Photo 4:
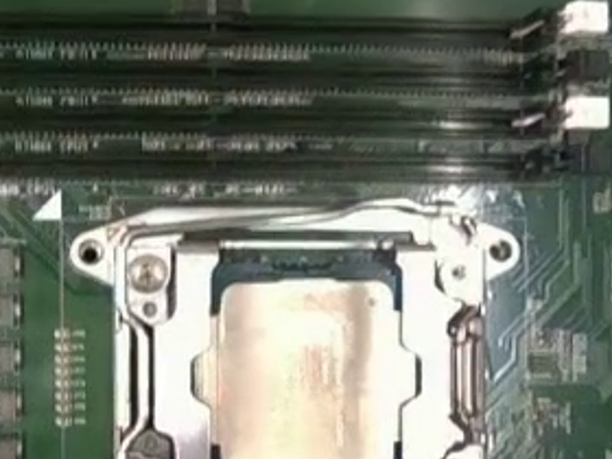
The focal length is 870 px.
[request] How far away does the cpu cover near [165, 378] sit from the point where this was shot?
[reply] 7.3 inches.
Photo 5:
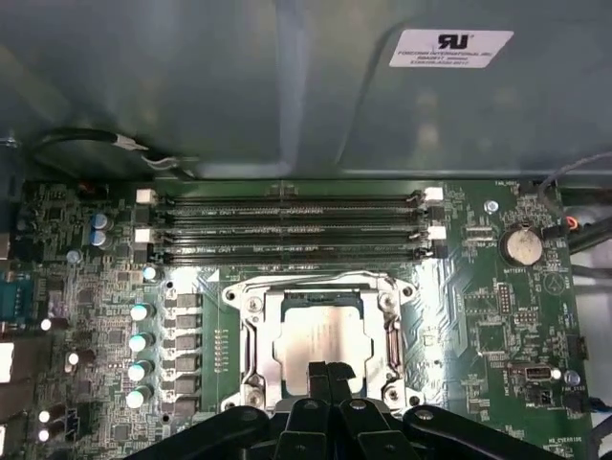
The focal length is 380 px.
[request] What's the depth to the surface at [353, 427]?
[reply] 4.0 inches.
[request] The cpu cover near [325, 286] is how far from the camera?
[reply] 7.9 inches.
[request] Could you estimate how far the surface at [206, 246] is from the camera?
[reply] 7.9 inches.
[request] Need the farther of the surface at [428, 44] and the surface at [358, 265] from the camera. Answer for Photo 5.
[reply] The surface at [358, 265].
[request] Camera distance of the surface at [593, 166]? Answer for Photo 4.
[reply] 7.8 inches.
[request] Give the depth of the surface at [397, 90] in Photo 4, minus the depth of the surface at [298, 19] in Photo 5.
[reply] 4.3 inches.
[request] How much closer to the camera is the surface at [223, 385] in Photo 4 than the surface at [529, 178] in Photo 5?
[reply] 1.1 inches.
